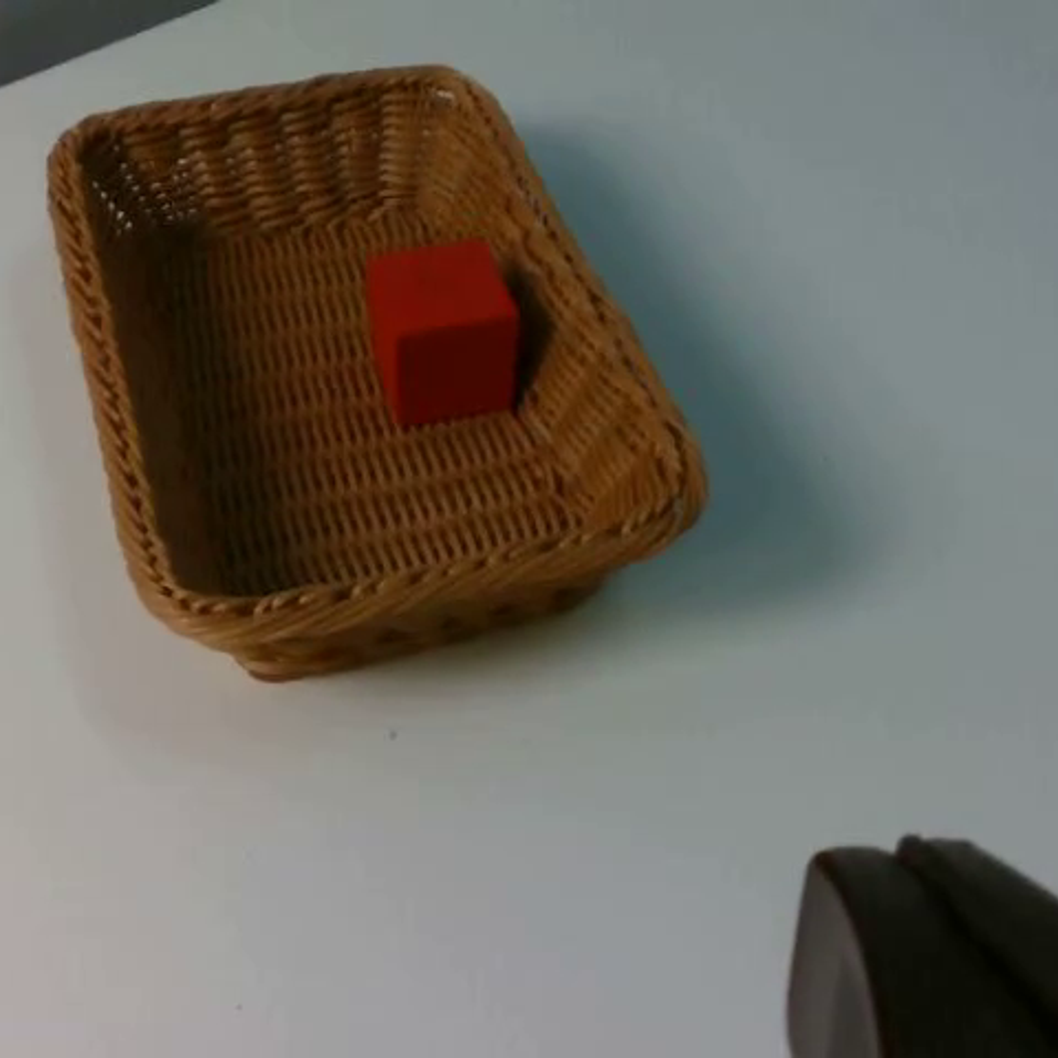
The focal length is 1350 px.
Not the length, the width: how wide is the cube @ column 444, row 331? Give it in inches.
My estimate is 2.3 inches.
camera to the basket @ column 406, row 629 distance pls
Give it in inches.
It's about 19.1 inches away.
